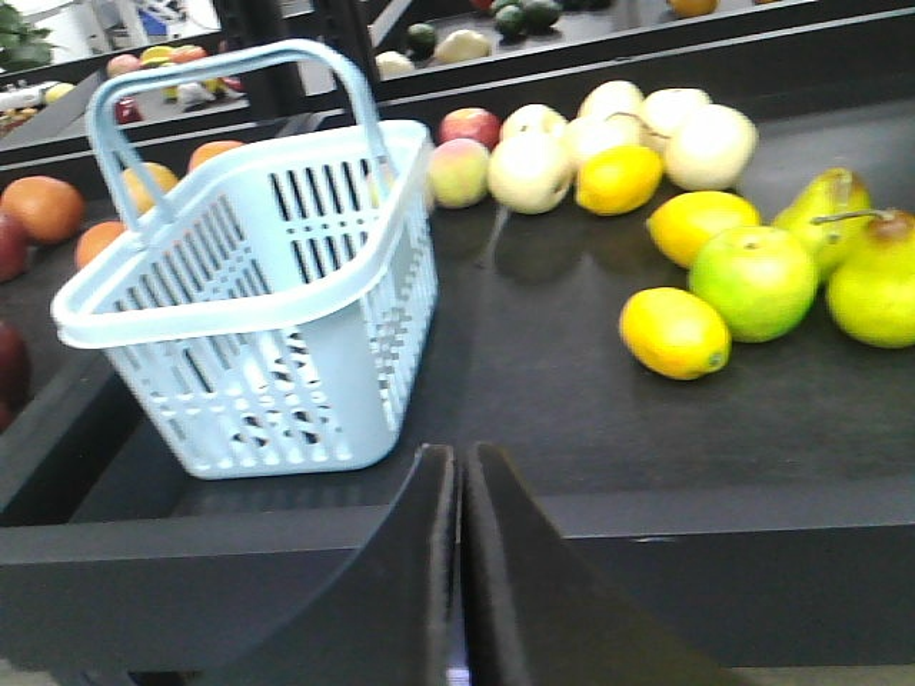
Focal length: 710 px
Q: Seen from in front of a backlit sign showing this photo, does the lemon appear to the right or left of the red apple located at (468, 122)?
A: right
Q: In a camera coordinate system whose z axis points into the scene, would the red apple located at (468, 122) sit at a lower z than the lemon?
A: no
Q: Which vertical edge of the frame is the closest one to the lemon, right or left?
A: right
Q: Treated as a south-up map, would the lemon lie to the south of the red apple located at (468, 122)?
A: no
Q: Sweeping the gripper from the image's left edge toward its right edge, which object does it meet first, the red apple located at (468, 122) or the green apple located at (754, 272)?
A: the red apple
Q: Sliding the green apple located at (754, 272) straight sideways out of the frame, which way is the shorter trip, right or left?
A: right
